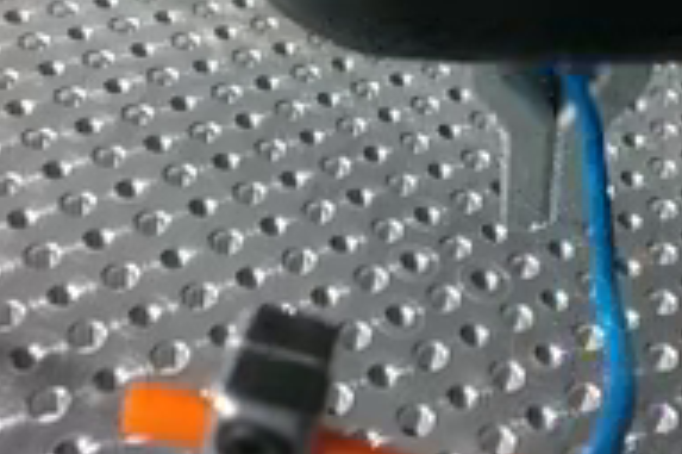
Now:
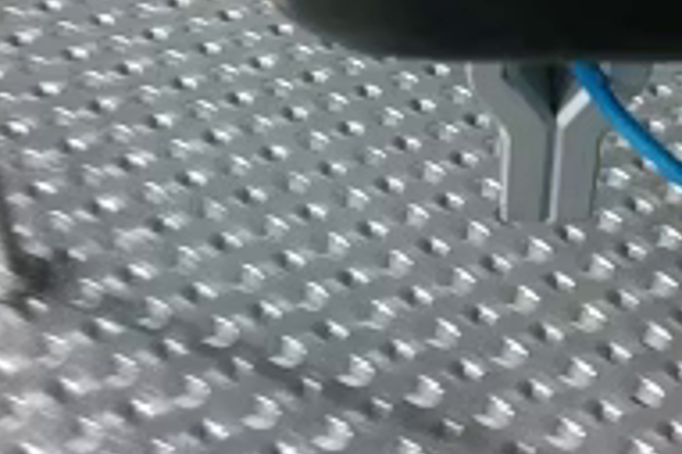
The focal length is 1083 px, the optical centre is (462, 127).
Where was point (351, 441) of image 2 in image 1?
out of view
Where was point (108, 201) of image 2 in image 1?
out of view
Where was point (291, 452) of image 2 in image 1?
out of view
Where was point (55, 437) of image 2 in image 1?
out of view
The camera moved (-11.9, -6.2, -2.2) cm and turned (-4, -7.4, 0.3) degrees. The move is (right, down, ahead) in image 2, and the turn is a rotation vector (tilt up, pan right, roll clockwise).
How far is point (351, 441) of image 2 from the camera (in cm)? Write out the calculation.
Same point in image 1: out of view, so can't triangulate
Estimated depth ≈ 28.9 cm
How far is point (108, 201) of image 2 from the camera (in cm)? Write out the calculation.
Same point in image 1: out of view, so can't triangulate
Estimated depth ≈ 33.8 cm
